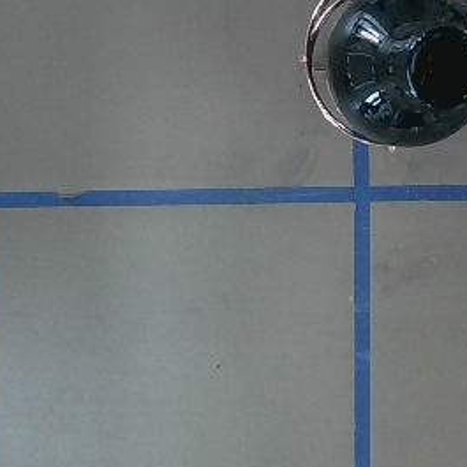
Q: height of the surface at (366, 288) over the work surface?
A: 0.0 cm
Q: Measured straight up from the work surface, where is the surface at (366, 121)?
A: 16.0 cm
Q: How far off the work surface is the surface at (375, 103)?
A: 16.9 cm
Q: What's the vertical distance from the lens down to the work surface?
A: 50.3 cm
